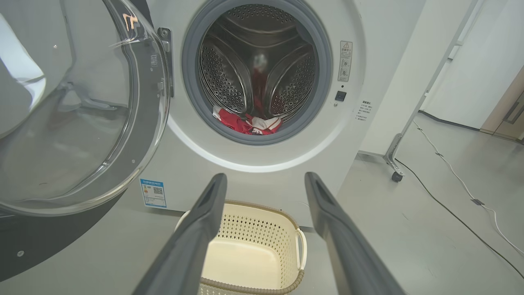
A straight line from the cream basket at (x=254, y=263) to the small blue sticker at (x=152, y=187) would be 35.7 cm long.
The distance between the lens and the caster at (x=395, y=177) is 111.6 cm.
A grasp on the small blue sticker at (x=152, y=187) requires a jaw opening of about 6.7 cm.
